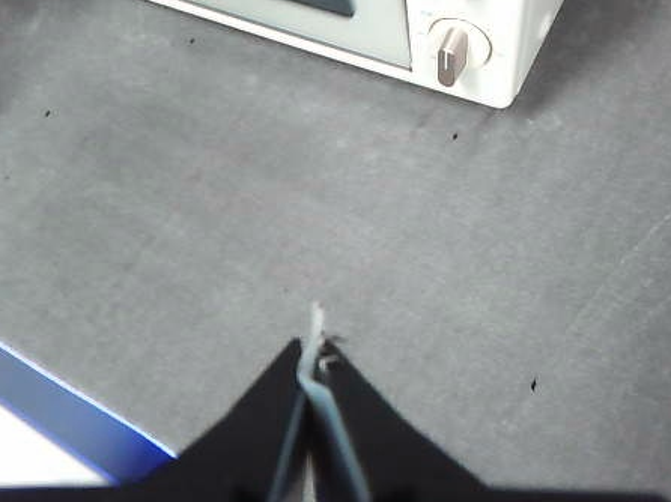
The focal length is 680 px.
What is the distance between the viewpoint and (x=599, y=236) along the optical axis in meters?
0.406

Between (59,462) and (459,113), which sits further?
(459,113)

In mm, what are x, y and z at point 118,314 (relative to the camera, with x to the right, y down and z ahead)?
(-140, 41, 436)

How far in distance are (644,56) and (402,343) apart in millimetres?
248

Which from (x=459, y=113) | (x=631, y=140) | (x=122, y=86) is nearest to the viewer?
(x=631, y=140)

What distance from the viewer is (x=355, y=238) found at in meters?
0.431

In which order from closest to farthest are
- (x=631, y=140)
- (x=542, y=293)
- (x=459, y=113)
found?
(x=542, y=293) < (x=631, y=140) < (x=459, y=113)

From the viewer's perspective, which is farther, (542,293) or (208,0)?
(208,0)

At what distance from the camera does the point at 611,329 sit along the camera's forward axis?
38.4 centimetres

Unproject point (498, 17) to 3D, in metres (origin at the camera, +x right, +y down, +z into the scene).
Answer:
(0.084, -0.120, 0.348)

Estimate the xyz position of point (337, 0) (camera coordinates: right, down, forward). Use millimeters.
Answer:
(1, -152, 405)

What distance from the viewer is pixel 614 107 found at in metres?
0.437

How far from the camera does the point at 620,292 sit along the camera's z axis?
39.1 cm

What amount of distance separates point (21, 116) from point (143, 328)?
8.36 inches

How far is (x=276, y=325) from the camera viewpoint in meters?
0.417

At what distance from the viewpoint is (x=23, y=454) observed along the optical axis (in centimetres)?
41.4

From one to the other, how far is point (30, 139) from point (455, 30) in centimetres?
32.6

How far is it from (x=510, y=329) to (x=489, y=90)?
0.142 metres

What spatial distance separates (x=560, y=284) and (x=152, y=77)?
1.078ft

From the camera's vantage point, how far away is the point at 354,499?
0.085 m

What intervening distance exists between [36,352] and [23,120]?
18.9cm

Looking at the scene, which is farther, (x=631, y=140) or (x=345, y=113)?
(x=345, y=113)

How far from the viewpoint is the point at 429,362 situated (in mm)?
393
